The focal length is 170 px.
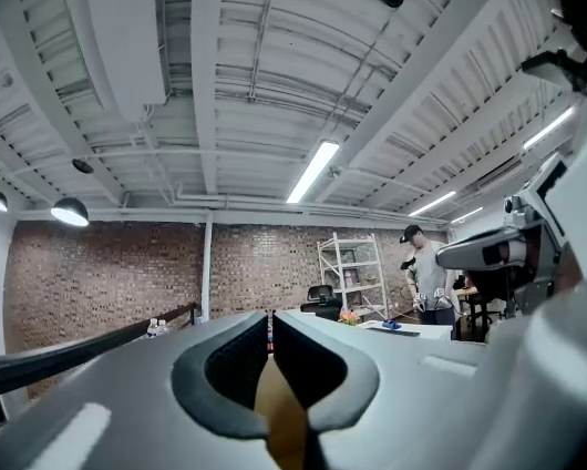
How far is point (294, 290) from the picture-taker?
3.007 m

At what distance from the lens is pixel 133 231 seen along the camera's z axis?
2199 mm

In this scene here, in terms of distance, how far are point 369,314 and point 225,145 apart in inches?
160.84

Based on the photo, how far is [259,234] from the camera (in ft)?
10.180

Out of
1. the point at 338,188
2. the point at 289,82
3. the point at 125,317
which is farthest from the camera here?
the point at 338,188

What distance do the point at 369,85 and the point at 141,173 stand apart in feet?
11.253

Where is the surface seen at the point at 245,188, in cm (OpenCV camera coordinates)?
(-88.8, -86.3, 295.4)

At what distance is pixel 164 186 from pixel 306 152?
2452mm

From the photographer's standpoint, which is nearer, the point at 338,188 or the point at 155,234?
the point at 155,234

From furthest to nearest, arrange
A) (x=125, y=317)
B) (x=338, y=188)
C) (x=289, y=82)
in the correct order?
(x=338, y=188), (x=125, y=317), (x=289, y=82)

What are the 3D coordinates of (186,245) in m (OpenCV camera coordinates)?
(-1.831, 0.196, 2.526)

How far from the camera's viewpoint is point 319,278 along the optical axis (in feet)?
10.754

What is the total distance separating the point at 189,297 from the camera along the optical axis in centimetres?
230.5

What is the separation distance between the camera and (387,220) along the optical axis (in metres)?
4.460

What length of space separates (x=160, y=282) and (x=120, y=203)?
5.672 ft

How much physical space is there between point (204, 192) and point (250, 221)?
1039 mm

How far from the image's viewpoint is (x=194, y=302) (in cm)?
231.4

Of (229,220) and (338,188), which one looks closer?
(229,220)

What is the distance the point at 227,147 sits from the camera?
77.97 inches

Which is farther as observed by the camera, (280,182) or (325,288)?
(280,182)

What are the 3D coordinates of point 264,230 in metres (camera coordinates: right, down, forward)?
(-0.561, -0.095, 3.163)

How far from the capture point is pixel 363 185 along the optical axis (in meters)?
3.357

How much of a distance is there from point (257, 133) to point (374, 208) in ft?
10.171
